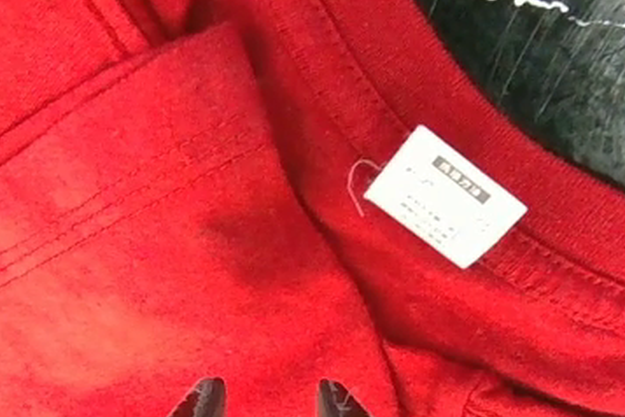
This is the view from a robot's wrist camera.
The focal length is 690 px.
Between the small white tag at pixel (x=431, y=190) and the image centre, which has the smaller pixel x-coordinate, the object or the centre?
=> the centre
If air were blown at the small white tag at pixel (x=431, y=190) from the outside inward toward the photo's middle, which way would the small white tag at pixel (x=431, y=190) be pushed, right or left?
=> left
